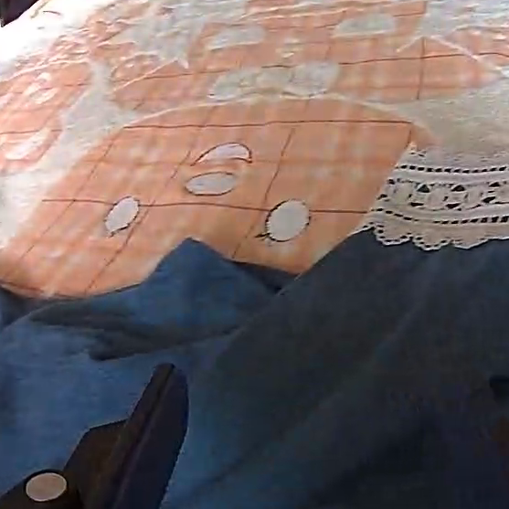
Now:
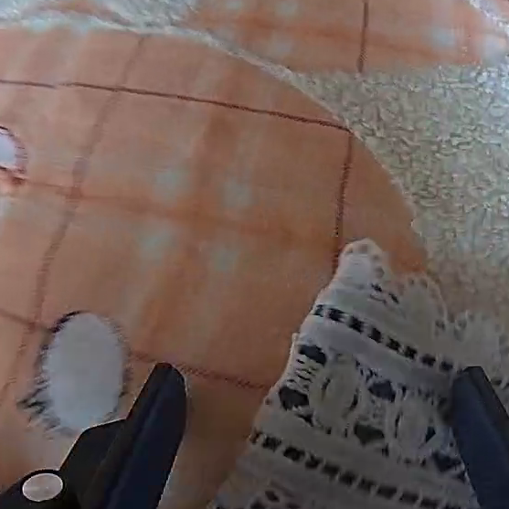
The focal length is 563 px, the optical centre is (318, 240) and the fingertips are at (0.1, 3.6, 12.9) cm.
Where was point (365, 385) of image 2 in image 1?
[415, 188]
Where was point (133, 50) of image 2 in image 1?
[304, 106]
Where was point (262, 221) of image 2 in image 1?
[372, 159]
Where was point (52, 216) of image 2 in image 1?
[269, 172]
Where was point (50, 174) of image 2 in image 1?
[267, 157]
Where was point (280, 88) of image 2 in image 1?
[378, 112]
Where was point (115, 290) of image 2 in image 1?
[303, 191]
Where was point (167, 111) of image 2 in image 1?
[324, 127]
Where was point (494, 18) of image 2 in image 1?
[490, 64]
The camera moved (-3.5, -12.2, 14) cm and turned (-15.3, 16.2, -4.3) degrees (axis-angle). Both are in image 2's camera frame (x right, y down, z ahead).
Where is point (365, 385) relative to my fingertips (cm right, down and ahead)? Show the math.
In image 1: (415, 188)
Lens distortion: small
With the camera's turn undone = (415, 188) rotated by (15.3, -16.2, 4.3) degrees = (265, 31)
Shift in y = 31 - 385 = -354 px
Pixels from centre = 31 - 240 = -209 px
Depth = (focal length * move down - pixels from centre * move ahead) / shift = (563 * (-12.2) - (-209) * 14) / (-354) = (-6868.6 - (-2926)) / (-354) = -3942.6 / (-354) = 11.1 cm
Right of the camera = (x - centre x) * depth / focal length = (365 - 318) * 11.1 / 563 = 0.9 cm
Down from the camera = (y - centre y) * depth / focal length = (385 - 240) * 11.1 / 563 = 2.9 cm
Offset = (right, down, depth) - fingertips = (0.9, 2.9, 11.1) - (0.1, 3.6, 12.9) = (0.8, -0.7, -1.8) cm
If I closed now, would that point be between the fingertips? maybe
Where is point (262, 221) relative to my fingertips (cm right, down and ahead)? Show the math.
In image 1: (372, 159)
Lens distortion: small
With the camera's turn undone = (372, 159) rotated by (15.3, -16.2, 4.3) degrees = (221, -9)
Shift in y = -9 - 221 = -230 px
Pixels from centre = -9 - 240 = -249 px
Depth = (focal length * move down - pixels from centre * move ahead) / shift = (563 * (-12.2) - (-249) * 14) / (-230) = (-6868.6 - (-3486)) / (-230) = -3382.6 / (-230) = 14.7 cm
Right of the camera = (x - centre x) * depth / focal length = (262 - 318) * 14.7 / 563 = -1.5 cm
Down from the camera = (y - centre y) * depth / focal length = (221 - 240) * 14.7 / 563 = -0.5 cm
Offset = (right, down, depth) - fingertips = (-1.5, -0.5, 14.7) - (0.1, 3.6, 12.9) = (-1.6, -4.1, 1.8) cm
If I closed now, would that point be between the fingertips? no
